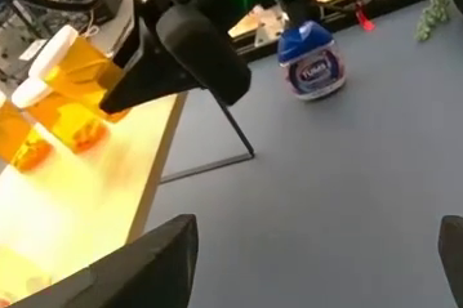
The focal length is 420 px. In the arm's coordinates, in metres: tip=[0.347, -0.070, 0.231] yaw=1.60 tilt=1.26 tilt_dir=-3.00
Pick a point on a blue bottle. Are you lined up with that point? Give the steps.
Blue bottle: at (308, 52)
Spot straight below the gripper: below the image
Offset right in the image ≈ -0.025 m
Offset up in the image ≈ 0.389 m
Image right, in the arm's axes = (cos(yaw), sin(yaw)) = (cos(1.60), sin(1.60)) = (-0.029, 1.000)
Image up, in the arm's axes = (-sin(yaw), cos(yaw)) = (-1.000, -0.029)
Move = offset right · image right + offset up · image up = -0.025 · (-0.029, 1.000) + 0.389 · (-1.000, -0.029) = (-0.388, -0.036) m
Target = tip + move = (0.347, -0.070) + (-0.388, -0.036) = (-0.041, -0.106) m
Length of the move = √((-0.388)² + (-0.036)²) = 0.390 m
Lined up (within 0.02 m)? 0.390 ≥ 0.02, so no
